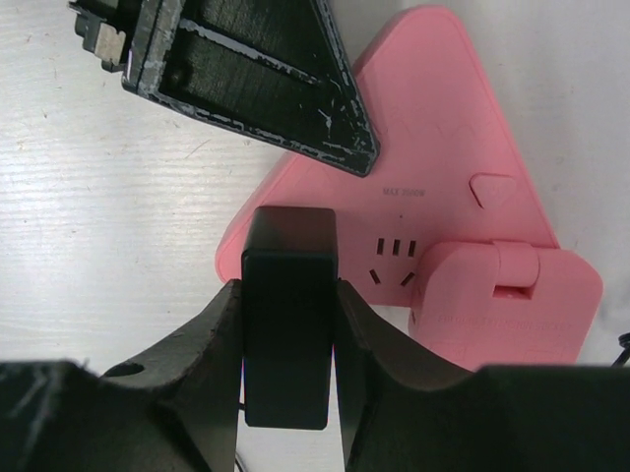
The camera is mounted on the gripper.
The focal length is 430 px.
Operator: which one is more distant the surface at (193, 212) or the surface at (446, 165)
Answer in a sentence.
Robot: I'd go with the surface at (193, 212).
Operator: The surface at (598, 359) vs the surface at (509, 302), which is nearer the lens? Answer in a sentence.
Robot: The closer one is the surface at (509, 302).
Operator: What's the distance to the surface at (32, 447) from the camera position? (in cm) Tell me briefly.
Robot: 3.2 centimetres or so.
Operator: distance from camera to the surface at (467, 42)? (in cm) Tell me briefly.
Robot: Estimated at 15.1 centimetres.
